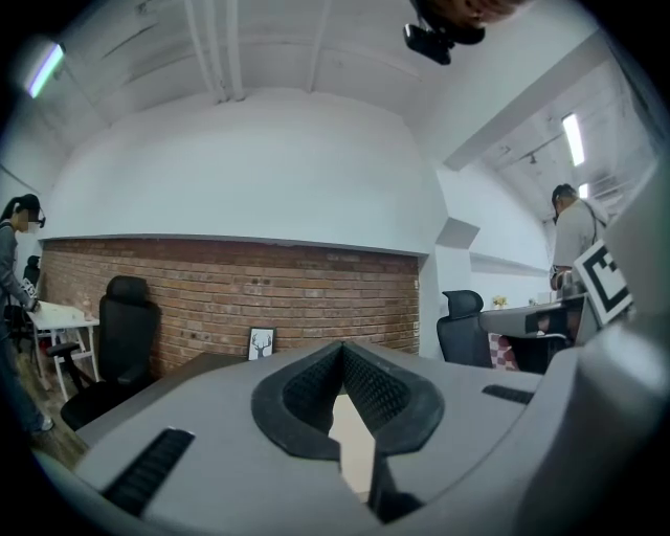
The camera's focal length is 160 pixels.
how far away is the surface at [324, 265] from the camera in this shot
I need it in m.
0.962

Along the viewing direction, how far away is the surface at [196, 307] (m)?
0.730

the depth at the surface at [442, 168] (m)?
0.948

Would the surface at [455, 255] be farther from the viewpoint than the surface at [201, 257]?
yes

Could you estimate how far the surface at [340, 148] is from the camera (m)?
0.986

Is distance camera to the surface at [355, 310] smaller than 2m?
yes

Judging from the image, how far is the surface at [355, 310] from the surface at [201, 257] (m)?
1.014

